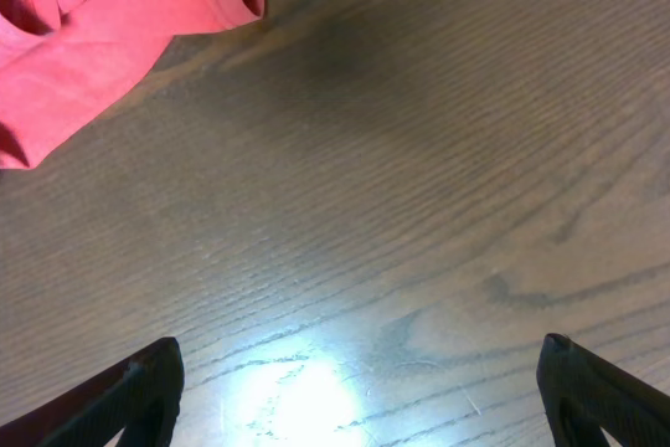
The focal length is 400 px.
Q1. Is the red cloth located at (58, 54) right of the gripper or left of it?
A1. left

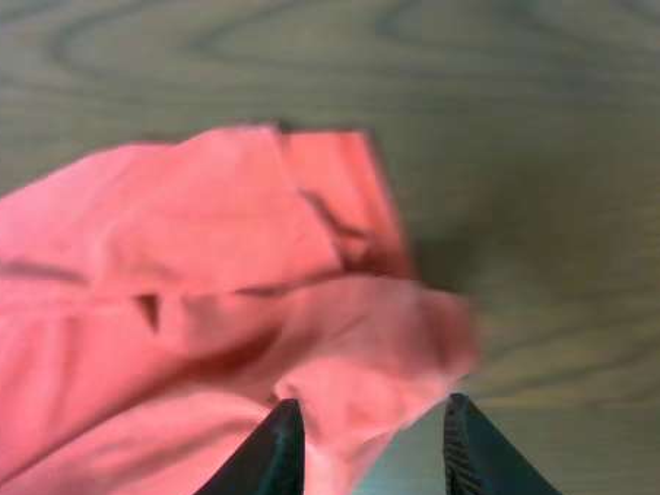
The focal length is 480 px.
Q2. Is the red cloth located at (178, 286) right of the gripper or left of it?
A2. left

